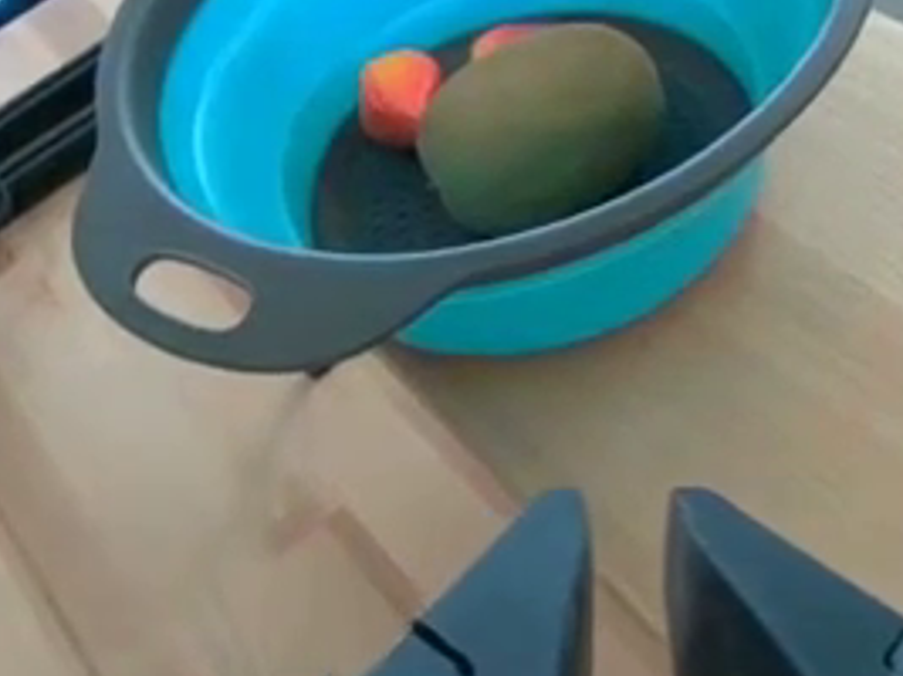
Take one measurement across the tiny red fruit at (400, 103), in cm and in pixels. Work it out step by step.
Real size ~ 3.0 cm
Endpoints: (400, 52), (400, 147)
Apparent size = 147 - 52 = 95 px
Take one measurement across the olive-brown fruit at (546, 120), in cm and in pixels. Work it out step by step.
Real size ~ 7.0 cm
Endpoints: (419, 159), (665, 85)
Apparent size = sqrt((665 - 419)**2 + (159 - 85)**2) = 257 px
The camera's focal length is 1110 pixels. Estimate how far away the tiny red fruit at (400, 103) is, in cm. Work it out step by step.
Depth = focal length * real size / apparent size = 1110 * 3.0 / 95 = 35.1 cm
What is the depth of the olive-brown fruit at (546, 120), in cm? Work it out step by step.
Depth = focal length * real size / apparent size = 1110 * 7.0 / 257 = 30.2 cm
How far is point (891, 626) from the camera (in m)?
0.07
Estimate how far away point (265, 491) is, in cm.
48.3
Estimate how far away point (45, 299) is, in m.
0.58
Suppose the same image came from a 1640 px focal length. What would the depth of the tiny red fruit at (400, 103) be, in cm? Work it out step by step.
Depth = focal length * real size / apparent size = 1640 * 3.0 / 95 = 51.8 cm
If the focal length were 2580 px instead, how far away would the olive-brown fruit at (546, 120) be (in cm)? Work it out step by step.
Depth = focal length * real size / apparent size = 2580 * 7.0 / 257 = 70.3 cm
